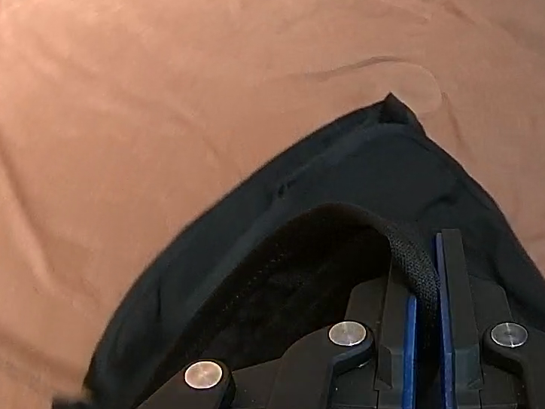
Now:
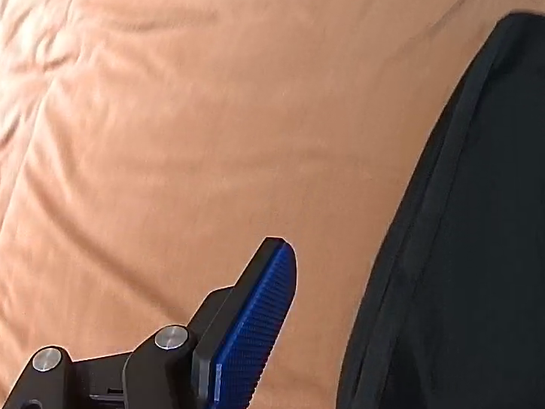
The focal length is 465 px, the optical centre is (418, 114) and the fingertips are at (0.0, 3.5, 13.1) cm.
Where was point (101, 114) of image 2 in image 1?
out of view
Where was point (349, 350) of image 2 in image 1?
[138, 282]
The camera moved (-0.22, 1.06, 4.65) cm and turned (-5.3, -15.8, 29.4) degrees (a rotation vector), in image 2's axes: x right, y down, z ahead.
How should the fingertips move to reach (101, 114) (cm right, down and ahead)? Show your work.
In image 1: out of view, so can't triangulate
Depth by eye: about 26.4 cm
Right of the camera: about -21.7 cm
Down from the camera: about 0.1 cm
From the fingertips = (right, down, depth) - fingertips = (-21.7, 0.1, 26.4) - (0.0, 3.5, 13.1) = (-21.7, -3.4, 13.3) cm
Between the fingers? no
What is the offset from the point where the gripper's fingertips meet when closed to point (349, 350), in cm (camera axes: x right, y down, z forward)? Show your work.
In image 1: (138, 282)
Lens distortion: too large to triangulate
Depth by eye: about 19.1 cm
Right of the camera: about -3.2 cm
Down from the camera: about 10.8 cm
From the fingertips = (right, down, depth) - fingertips = (-3.2, 10.8, 19.1) - (0.0, 3.5, 13.1) = (-3.2, 7.3, 6.0) cm
Between the fingers? no
